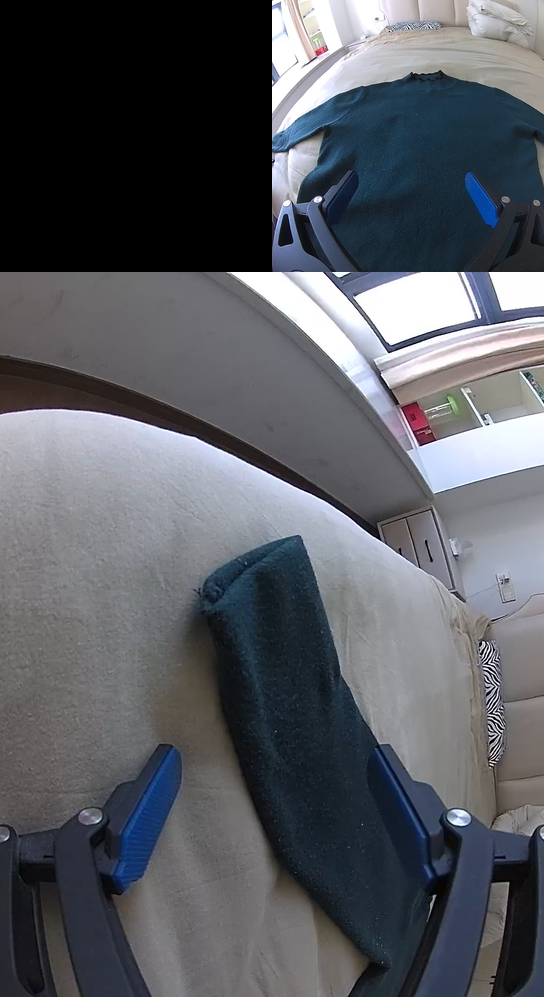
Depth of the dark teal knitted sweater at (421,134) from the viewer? 0.253m.
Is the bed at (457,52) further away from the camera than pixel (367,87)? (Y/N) Y.
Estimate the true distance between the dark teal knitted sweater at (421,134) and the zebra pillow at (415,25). 1.533m.
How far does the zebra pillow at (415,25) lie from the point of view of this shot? 1.102m.
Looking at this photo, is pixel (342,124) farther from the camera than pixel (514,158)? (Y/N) Y.
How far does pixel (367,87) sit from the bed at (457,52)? 0.472m.
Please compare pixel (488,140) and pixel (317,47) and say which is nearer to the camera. Pixel (488,140).
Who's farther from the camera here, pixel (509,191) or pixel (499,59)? Pixel (499,59).
